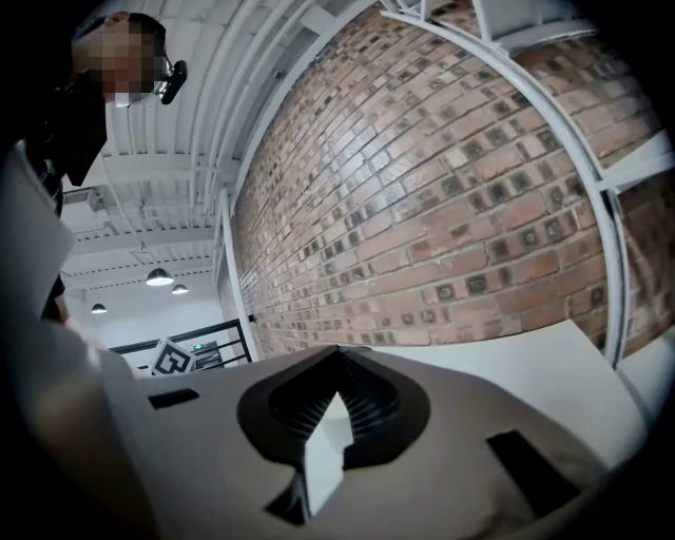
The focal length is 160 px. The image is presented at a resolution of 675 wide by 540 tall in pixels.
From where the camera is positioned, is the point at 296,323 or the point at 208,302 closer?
the point at 296,323

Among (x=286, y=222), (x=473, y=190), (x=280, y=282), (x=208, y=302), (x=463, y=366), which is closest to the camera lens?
(x=463, y=366)

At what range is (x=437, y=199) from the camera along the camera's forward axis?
0.35m

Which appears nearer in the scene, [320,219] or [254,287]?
[320,219]

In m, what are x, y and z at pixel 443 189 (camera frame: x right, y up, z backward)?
(0.265, 0.199, -0.335)

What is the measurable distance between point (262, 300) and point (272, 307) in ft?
0.79

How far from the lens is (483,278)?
0.984ft

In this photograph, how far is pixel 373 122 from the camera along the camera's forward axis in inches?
16.73

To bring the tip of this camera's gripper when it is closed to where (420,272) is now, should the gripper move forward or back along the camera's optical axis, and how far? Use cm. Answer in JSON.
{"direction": "forward", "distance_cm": 30.5}

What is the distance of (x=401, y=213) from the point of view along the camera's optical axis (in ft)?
1.40

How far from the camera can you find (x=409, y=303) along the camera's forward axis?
0.44 metres

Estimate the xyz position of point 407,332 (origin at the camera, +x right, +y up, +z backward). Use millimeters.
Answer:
(216, -202, -455)

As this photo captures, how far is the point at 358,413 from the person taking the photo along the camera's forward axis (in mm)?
76

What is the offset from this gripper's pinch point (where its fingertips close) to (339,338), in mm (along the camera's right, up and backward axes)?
(9, -262, -577)

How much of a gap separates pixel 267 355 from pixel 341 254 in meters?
1.65

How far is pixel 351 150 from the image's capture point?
50.7 centimetres

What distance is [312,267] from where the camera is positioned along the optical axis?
75.0 cm

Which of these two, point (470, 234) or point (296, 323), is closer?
point (470, 234)

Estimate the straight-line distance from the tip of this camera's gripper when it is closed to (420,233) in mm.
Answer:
397

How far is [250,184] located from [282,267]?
3.259 feet

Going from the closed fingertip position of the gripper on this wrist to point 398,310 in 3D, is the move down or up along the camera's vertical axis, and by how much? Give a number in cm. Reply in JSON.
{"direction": "down", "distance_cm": 8.0}

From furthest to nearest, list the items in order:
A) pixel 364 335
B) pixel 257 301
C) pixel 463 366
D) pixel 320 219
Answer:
pixel 257 301 → pixel 320 219 → pixel 364 335 → pixel 463 366

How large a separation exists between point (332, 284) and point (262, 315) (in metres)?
1.14

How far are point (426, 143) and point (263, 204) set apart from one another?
44.88 inches

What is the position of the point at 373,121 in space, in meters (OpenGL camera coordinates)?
(0.121, 0.502, -0.424)

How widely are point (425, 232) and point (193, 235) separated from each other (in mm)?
3900

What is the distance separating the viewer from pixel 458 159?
293 mm
